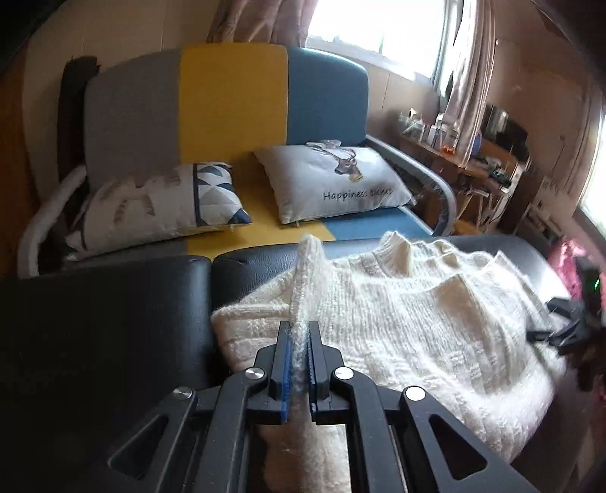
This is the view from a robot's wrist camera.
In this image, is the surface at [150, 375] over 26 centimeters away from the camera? no
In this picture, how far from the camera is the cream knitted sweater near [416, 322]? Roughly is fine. ~16 centimeters
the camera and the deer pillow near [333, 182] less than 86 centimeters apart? yes
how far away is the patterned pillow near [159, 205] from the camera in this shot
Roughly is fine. ~47 centimeters
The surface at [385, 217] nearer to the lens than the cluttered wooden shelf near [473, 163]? yes
